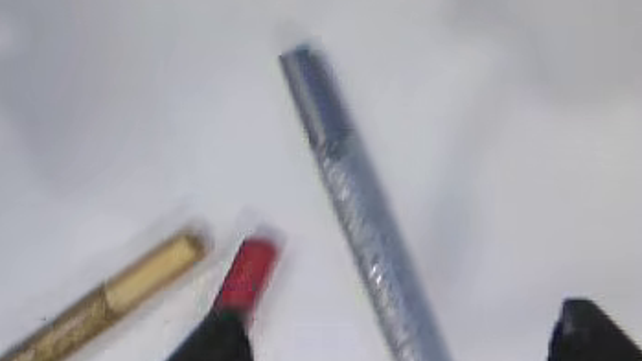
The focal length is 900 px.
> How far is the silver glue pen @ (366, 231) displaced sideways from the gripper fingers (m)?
0.006 m left to line up with the silver glue pen @ (366, 231).
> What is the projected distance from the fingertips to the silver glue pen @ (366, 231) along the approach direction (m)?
It's 0.147 m.
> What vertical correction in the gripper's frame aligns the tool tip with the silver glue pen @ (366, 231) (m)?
The up/down move of the end effector in its own frame that lines it up with the silver glue pen @ (366, 231) is 0.071 m down.
